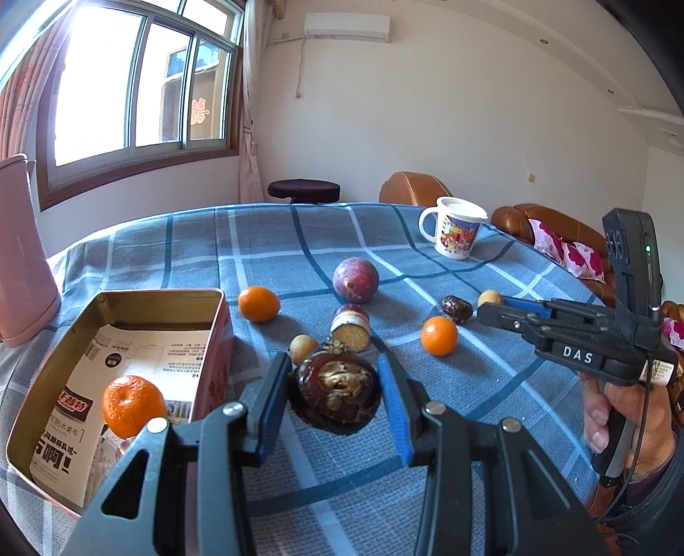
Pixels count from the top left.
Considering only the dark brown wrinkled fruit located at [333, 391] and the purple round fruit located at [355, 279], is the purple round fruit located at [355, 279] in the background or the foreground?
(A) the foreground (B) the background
B
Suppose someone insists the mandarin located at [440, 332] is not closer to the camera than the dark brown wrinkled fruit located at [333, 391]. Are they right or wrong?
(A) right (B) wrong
A
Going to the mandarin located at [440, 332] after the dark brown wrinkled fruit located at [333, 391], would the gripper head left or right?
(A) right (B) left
A
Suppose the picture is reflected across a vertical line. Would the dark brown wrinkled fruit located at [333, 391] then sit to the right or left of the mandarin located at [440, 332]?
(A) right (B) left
A
